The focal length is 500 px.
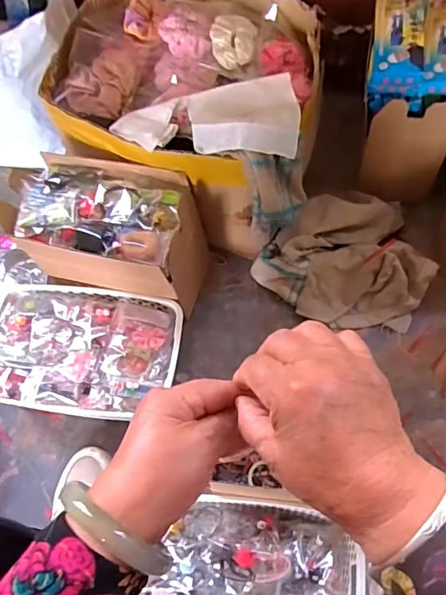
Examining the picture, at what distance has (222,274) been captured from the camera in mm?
909

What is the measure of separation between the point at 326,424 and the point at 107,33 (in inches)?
30.67

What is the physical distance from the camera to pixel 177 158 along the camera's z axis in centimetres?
70.6

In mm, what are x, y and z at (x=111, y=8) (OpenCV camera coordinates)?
(-173, -445, 845)

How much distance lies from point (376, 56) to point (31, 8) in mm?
581

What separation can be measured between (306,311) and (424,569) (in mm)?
629

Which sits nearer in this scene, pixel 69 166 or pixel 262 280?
pixel 69 166

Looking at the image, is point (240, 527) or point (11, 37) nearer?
point (240, 527)

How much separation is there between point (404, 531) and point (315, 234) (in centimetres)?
64.5

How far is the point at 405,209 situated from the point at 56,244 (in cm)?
61.4

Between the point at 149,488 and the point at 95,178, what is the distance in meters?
0.574

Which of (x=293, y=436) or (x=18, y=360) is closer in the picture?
(x=293, y=436)

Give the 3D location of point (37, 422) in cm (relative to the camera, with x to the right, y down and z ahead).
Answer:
(-29.9, 20.4, 80.9)

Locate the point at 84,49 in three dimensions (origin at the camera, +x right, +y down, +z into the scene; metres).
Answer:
(-0.206, -0.368, 0.811)

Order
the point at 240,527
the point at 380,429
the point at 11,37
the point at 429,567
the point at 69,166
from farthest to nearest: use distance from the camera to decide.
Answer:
the point at 11,37
the point at 69,166
the point at 240,527
the point at 380,429
the point at 429,567

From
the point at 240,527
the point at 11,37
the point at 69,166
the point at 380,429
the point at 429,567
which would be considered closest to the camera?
the point at 429,567

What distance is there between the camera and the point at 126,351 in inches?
29.57

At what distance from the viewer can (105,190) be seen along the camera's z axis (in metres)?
0.735

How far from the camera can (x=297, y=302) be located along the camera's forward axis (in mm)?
858

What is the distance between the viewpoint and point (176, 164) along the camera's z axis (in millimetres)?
711

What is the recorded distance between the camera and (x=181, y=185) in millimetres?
731

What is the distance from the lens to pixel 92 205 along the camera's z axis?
71.8 cm

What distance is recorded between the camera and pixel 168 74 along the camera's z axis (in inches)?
31.56
